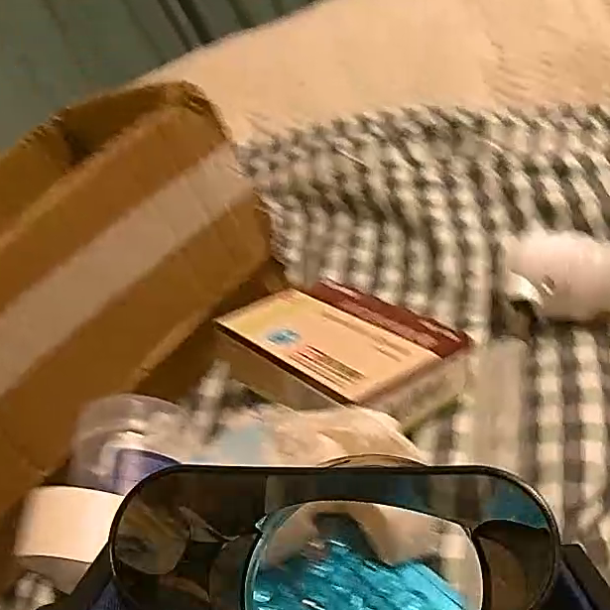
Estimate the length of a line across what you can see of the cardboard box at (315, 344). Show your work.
Actual size ≈ 12.4 cm
Endpoints: (223, 315), (462, 392)
Size in pixels = √((462 − 223)² + (392 − 315)²) = 251 px
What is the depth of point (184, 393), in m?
0.34
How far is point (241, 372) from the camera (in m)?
0.30
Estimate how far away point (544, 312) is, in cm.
28.8
